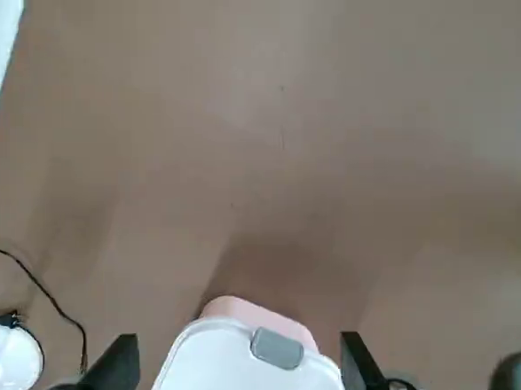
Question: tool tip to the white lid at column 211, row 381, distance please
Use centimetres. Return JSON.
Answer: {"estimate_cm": 31.1}

